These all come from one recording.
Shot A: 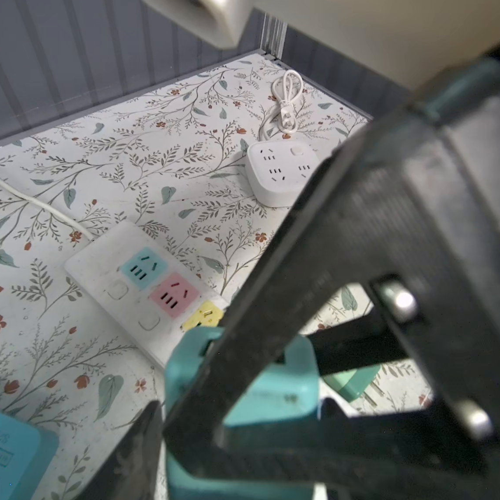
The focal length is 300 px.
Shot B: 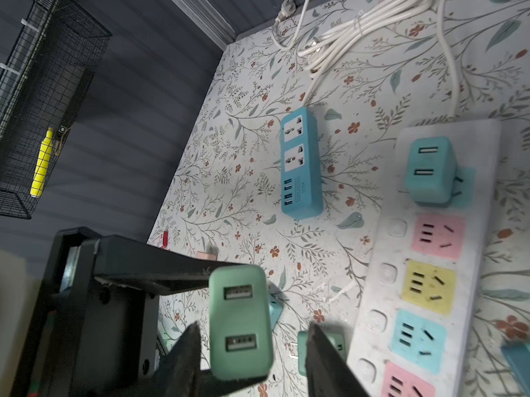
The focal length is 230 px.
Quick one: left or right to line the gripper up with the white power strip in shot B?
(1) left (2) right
2
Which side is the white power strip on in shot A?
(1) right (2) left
2
